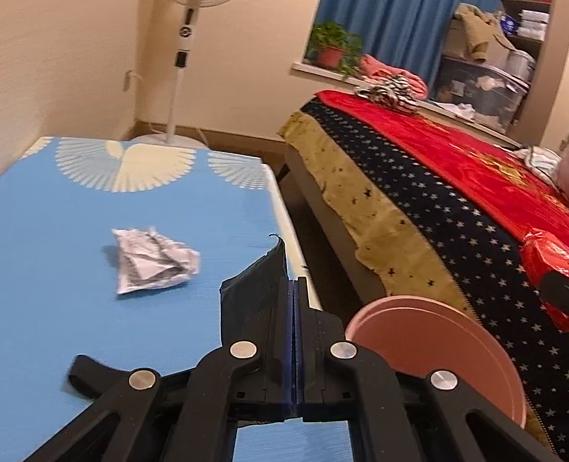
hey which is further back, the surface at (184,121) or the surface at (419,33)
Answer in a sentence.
Of the two, the surface at (184,121) and the surface at (419,33), the farther is the surface at (419,33).
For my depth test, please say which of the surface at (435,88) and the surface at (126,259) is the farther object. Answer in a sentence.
Between the surface at (126,259) and the surface at (435,88), the one that lies farther from the camera is the surface at (435,88).
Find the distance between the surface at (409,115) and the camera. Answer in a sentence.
The estimated depth of the surface at (409,115) from the camera is 1.025 metres.
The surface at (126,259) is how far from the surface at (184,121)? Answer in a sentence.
From the surface at (184,121) to the surface at (126,259) it is 1.358 metres.
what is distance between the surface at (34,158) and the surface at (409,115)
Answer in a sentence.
The straight-line distance between the surface at (34,158) and the surface at (409,115) is 1.098 metres.
